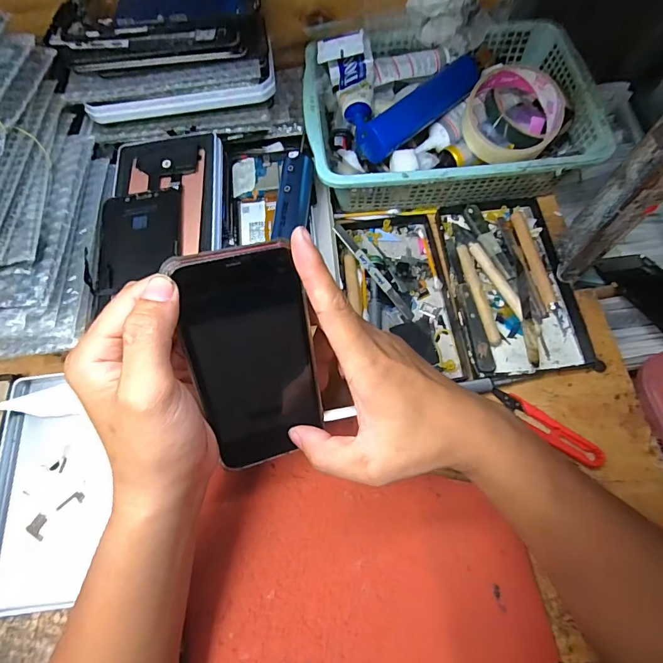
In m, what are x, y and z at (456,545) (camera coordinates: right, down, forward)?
(0.094, 0.162, 0.305)

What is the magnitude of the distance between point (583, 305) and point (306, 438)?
0.979ft

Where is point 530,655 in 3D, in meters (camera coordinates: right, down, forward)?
(0.137, 0.223, 0.279)

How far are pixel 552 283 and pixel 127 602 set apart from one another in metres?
0.409

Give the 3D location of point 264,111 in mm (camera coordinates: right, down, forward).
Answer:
(-65, -214, 394)

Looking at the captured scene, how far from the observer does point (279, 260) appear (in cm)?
23.3

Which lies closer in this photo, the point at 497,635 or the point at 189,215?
the point at 497,635

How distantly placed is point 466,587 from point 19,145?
0.470 meters

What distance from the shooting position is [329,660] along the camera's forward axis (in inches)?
11.09

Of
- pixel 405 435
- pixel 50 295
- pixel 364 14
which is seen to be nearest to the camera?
pixel 405 435

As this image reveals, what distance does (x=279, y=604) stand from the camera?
11.65 inches

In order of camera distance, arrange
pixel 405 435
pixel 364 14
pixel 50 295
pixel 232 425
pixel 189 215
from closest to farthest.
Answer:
pixel 405 435 < pixel 232 425 < pixel 50 295 < pixel 189 215 < pixel 364 14

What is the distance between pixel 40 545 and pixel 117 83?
391 mm

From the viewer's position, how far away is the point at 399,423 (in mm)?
239

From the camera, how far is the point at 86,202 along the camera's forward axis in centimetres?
35.4

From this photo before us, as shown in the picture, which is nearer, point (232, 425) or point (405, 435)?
point (405, 435)

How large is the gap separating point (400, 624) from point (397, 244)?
1.054ft

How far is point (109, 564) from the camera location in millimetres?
218

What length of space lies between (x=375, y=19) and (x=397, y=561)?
1.618ft

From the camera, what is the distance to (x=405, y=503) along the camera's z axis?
0.319m

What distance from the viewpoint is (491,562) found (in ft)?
0.984

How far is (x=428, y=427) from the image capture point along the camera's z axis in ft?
0.792
